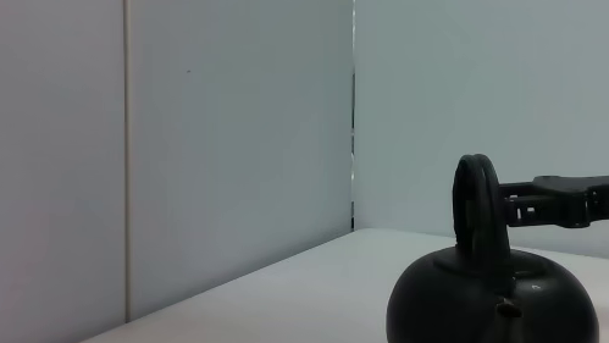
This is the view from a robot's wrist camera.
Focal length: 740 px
Would the horizontal pixel coordinate of the centre be smaller than that of the arched black handle?
A. no
B. yes
B.
To find the arched black handle in a copy of this photo flipped top-to-bottom, should you look on the right or left?
A. left
B. right
B.
